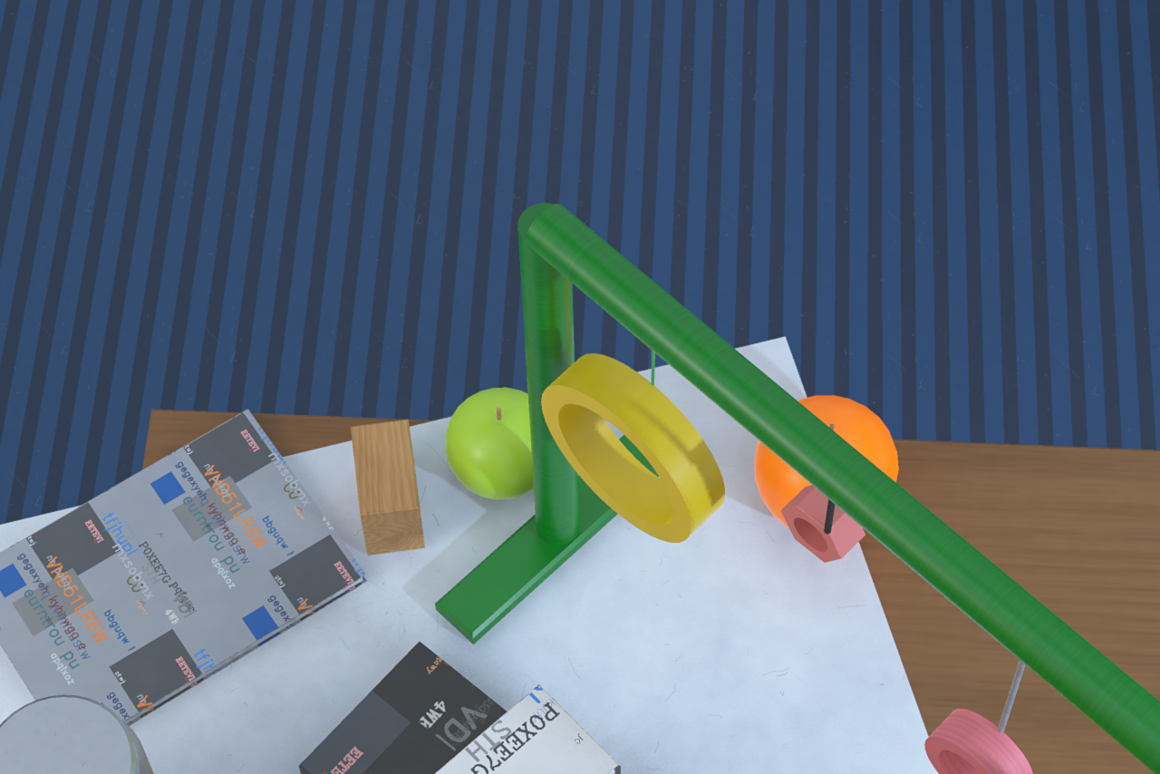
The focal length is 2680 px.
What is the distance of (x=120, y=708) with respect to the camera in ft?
4.730

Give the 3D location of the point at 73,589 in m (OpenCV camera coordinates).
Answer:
(-0.279, 0.112, 1.477)

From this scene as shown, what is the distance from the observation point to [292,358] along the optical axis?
96.59 inches

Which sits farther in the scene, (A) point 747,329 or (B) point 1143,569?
(A) point 747,329

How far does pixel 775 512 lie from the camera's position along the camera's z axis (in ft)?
4.817

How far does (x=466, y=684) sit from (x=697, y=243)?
3.729 ft

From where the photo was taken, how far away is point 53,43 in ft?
8.645

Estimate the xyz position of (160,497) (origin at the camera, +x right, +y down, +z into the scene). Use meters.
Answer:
(-0.235, 0.062, 1.505)

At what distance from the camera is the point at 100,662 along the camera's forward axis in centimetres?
145.5

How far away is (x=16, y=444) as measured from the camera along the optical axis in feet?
7.915

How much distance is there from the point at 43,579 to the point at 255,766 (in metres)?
0.163

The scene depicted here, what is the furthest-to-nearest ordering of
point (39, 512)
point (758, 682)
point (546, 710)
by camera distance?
point (39, 512) > point (758, 682) > point (546, 710)

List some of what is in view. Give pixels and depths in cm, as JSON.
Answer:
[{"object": "nut", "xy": [812, 526], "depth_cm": 124.0}, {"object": "block", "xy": [387, 487], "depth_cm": 145.9}]

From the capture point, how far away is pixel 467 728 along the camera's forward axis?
141.2 cm

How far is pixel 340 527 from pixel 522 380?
942mm

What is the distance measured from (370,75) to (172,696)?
124.9cm

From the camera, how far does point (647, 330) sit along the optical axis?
1188 millimetres

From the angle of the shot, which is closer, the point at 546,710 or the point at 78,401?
the point at 546,710
